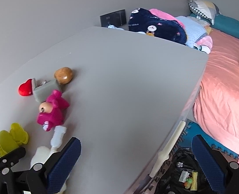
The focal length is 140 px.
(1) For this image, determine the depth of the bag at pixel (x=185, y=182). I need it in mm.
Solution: about 644 mm
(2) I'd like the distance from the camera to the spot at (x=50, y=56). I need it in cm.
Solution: about 38.6 cm
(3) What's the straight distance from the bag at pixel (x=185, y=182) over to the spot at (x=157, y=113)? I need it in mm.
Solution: about 764 mm
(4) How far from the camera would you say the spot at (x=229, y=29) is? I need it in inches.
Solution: about 43.9 in
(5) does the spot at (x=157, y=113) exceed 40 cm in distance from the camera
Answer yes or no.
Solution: no
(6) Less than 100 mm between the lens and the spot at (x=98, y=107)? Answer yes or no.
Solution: no
